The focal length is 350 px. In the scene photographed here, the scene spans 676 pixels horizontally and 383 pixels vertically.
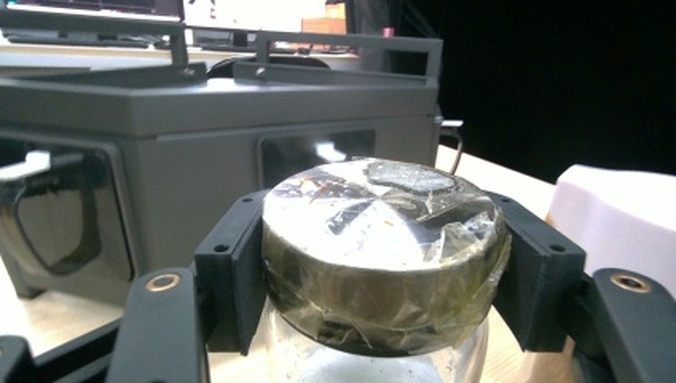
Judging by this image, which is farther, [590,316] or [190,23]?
[190,23]

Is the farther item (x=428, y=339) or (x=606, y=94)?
(x=606, y=94)

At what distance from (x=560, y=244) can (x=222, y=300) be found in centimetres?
7.5

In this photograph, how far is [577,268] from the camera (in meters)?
0.072

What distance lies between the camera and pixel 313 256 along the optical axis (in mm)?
67

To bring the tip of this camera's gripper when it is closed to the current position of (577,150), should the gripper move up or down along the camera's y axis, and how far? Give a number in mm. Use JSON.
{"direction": "up", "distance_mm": 146}

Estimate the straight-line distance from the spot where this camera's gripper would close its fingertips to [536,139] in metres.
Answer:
1.378

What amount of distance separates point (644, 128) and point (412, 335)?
129.8 cm

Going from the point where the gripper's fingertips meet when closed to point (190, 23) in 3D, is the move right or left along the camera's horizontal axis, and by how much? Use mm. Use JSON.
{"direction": "left", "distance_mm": 703}

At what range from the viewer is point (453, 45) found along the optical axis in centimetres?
148.1

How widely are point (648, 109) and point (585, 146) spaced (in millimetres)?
185

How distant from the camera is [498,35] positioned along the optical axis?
1.338 m

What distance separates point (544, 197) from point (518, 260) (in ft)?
1.244

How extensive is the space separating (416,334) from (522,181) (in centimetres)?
44.7

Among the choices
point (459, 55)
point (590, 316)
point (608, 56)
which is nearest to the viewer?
point (590, 316)

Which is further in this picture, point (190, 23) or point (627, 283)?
point (190, 23)

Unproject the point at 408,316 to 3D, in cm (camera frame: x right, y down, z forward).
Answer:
(1.4, 2.4, 6.7)

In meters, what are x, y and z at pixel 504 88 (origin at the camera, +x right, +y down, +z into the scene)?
(0.652, -0.406, 1.350)

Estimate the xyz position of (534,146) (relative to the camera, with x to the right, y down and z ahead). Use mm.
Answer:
(731, -172, 1281)

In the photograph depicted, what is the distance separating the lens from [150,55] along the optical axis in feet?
4.441

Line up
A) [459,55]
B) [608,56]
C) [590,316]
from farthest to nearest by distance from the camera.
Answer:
[459,55] > [608,56] > [590,316]

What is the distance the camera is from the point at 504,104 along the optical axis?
1359 millimetres

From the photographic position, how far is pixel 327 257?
0.218 ft

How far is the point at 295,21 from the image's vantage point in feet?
6.010

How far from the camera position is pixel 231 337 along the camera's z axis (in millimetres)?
78

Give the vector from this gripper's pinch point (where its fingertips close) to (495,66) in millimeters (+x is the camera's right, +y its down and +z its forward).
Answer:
(613, -507, 1254)

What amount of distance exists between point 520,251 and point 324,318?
4.8 cm
